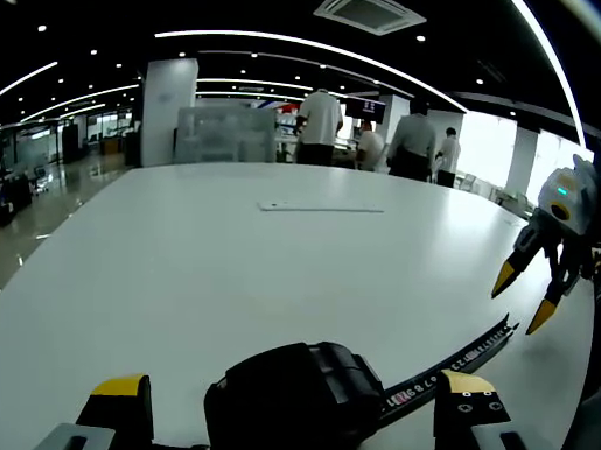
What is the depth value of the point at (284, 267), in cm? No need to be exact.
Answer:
About 29 cm
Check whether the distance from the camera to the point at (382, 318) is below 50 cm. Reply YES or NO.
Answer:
YES
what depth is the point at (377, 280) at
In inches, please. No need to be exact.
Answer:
About 11 in
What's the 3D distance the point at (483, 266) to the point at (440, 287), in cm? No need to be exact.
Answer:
About 16 cm
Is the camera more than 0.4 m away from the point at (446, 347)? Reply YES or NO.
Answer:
NO
